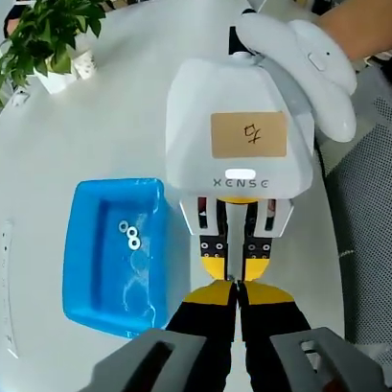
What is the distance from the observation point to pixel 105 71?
44.0cm

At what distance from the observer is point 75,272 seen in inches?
7.91

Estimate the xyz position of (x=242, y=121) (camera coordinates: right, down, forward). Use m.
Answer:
(0.015, -0.025, 0.062)

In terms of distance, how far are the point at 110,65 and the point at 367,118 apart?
2.017ft

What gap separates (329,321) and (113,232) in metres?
0.30

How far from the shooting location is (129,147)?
1.008 ft

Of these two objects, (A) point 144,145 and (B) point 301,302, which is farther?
(A) point 144,145

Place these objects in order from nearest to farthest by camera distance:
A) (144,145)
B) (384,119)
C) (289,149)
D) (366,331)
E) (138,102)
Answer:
1. (289,149)
2. (366,331)
3. (384,119)
4. (144,145)
5. (138,102)

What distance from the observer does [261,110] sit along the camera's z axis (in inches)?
2.37

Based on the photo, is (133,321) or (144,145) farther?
(144,145)

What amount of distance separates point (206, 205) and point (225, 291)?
0.229ft

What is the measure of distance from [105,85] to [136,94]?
121mm

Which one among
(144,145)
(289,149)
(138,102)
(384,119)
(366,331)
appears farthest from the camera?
(138,102)

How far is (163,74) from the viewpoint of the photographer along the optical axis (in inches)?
15.27

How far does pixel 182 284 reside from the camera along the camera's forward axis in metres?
0.22

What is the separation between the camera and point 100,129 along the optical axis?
33.7cm

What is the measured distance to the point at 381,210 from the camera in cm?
17.8

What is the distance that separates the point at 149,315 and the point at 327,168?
34.7 cm

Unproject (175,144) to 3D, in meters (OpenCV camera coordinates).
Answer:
(-0.008, -0.019, 0.074)

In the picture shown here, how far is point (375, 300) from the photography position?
5.91 inches

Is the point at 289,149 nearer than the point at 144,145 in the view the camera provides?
Yes

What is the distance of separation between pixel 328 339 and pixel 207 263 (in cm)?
13.1

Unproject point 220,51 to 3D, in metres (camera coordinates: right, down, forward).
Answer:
(0.042, -0.364, 0.414)
